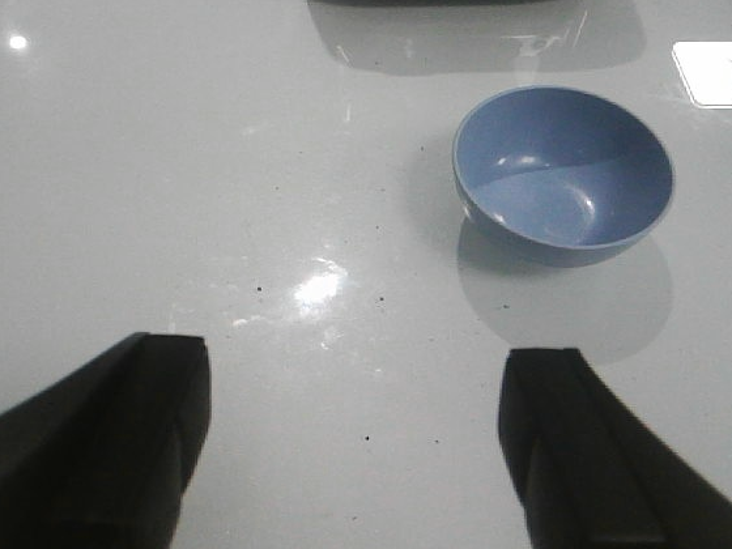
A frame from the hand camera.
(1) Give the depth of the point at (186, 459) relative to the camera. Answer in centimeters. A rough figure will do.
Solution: The depth is 10 cm.
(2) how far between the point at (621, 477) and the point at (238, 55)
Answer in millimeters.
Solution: About 512 mm, straight-line.
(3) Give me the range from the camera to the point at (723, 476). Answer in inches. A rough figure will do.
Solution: The camera is 14 in from the point at (723, 476).
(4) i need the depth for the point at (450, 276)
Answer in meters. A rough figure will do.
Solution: It's 0.41 m away.
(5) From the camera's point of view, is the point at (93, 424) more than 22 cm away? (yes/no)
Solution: No.
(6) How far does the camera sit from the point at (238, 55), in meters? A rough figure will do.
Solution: Around 0.53 m.
